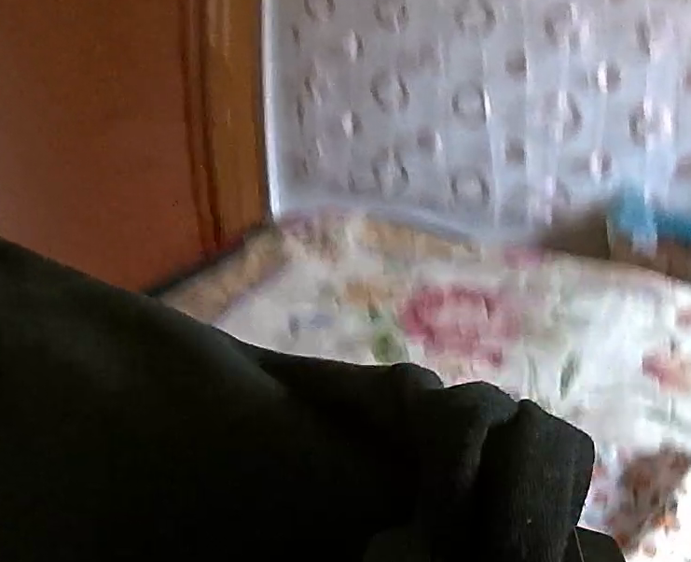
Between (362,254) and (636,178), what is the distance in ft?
3.356

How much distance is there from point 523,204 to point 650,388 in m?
1.201

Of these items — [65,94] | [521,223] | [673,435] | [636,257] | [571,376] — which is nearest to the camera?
[673,435]

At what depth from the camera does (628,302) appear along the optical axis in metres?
1.020

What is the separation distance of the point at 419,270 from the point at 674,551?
779 mm

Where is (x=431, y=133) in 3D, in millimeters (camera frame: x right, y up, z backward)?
(279, 509, -1940)

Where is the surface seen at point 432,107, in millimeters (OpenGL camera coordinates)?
(274, 593, -1903)

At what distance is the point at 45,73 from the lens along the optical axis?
0.962m

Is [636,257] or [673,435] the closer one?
[673,435]

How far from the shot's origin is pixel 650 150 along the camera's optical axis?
5.327ft

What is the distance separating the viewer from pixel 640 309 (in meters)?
1.000

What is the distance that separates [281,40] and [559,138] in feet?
3.545

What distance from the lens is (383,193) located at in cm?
211.5

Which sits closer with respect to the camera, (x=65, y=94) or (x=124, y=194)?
(x=65, y=94)

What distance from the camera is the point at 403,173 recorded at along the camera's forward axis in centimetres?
205.0

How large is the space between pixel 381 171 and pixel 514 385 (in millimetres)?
1385

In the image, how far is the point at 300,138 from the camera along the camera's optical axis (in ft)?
7.153

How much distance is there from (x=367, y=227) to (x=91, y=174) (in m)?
0.654

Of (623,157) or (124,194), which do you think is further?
(623,157)

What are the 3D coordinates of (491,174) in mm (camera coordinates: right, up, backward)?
(486, 369, -1904)

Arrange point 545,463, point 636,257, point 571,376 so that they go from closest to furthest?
point 545,463 < point 571,376 < point 636,257

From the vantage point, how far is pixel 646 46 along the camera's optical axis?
1.499 metres

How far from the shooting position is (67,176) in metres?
1.077
